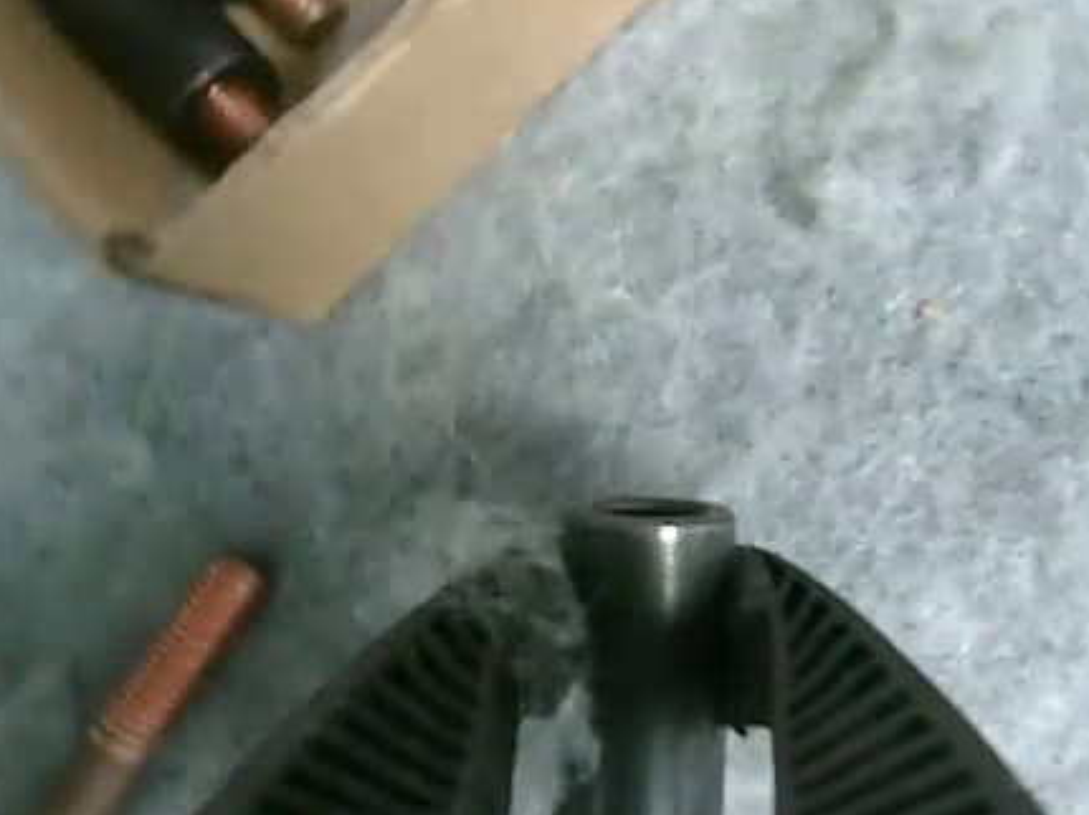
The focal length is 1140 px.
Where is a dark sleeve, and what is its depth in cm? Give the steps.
Location: (649, 742)
Endpoints: (585, 683), (734, 687)
Size in pixels = √((734 − 585)² + (687 − 683)²) = 149 px
Physical size ≈ 1.5 cm
Distance from the camera = focal length × physical size / size in pixels = 1140 × 1.5 / 149 = 11.5 cm
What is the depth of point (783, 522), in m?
0.156
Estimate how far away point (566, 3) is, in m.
0.144
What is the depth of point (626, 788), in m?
0.113
